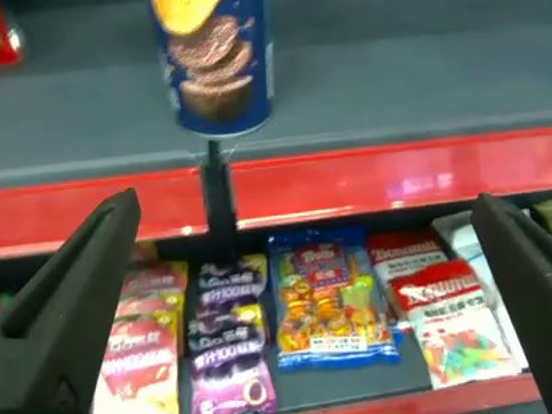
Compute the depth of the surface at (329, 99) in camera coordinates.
Roughly 30.8 centimeters.

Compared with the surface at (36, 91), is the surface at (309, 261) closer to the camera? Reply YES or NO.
NO

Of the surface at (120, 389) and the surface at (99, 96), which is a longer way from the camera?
I think the surface at (120, 389).

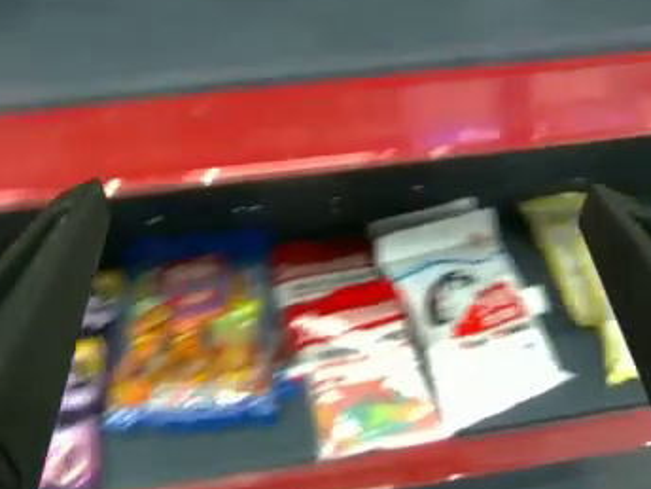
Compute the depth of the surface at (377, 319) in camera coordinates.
Roughly 64.1 centimeters.

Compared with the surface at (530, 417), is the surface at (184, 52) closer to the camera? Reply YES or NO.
YES

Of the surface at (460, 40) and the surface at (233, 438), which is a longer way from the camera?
I think the surface at (233, 438).

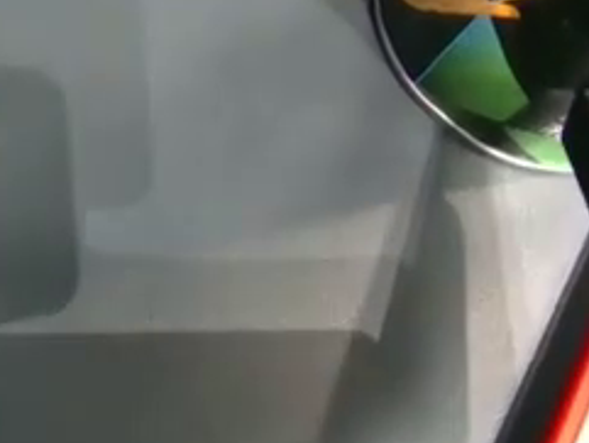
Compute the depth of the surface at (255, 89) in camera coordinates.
Roughly 15.7 centimeters.

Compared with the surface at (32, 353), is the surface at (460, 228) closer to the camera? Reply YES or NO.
NO

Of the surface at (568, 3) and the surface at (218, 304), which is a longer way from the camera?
I think the surface at (218, 304).

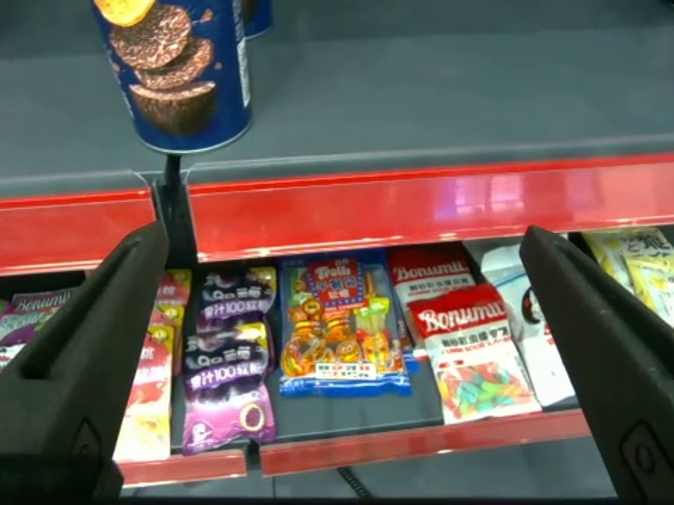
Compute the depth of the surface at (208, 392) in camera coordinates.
Roughly 56.1 centimeters.

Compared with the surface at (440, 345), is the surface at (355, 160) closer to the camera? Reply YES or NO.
YES

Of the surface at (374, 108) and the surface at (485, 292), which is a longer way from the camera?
I think the surface at (485, 292).

